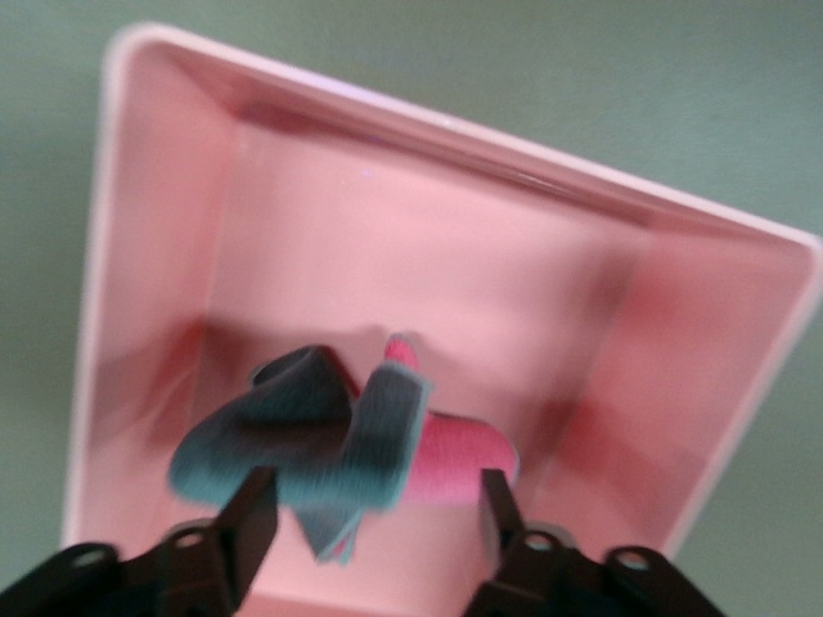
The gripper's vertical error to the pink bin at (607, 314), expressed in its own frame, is 43 millimetres up.
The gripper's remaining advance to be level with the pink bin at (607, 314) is 125 millimetres.
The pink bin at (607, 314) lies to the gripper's right.
